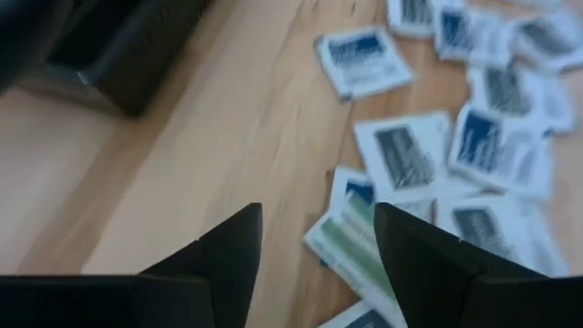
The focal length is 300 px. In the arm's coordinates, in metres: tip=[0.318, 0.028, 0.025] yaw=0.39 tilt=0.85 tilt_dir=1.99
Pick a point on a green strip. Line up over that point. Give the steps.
Green strip: pixel (371, 268)
Going straight down, the gripper lands at: (317, 240)
Error right in the image: about 0.023 m
Error up in the image: about -0.013 m
Image right, in the arm's axes = (cos(yaw), sin(yaw)) = (cos(0.39), sin(0.39)) = (0.925, 0.380)
Image up, in the arm's axes = (-sin(yaw), cos(yaw)) = (-0.380, 0.925)
Move = error right * image right + error up * image up = 0.023 * (0.925, 0.380) + (-0.013) * (-0.380, 0.925) = (0.026, -0.003) m
Goal = tip + move = (0.318, 0.028) + (0.026, -0.003) = (0.344, 0.025) m
Distance to move = sqrt(0.026^2 + (-0.003)^2) = 0.026 m
Lined up to begin with (within 0.02 m)? 0.026 >= 0.02, so no
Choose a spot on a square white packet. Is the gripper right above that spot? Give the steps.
Square white packet: pixel (475, 36)
Going straight down, the gripper lands at: (317, 240)
Error right in the image: about 0.109 m
Error up in the image: about 0.131 m
Image right, in the arm's axes = (cos(yaw), sin(yaw)) = (cos(0.39), sin(0.39)) = (0.925, 0.380)
Image up, in the arm's axes = (-sin(yaw), cos(yaw)) = (-0.380, 0.925)
Move = error right * image right + error up * image up = 0.109 * (0.925, 0.380) + 0.131 * (-0.380, 0.925) = (0.051, 0.163) m
Goal = tip + move = (0.318, 0.028) + (0.051, 0.163) = (0.369, 0.191) m
Distance to move = sqrt(0.051^2 + 0.163^2) = 0.171 m
Lined up (within 0.02 m)? 0.171 >= 0.02, so no
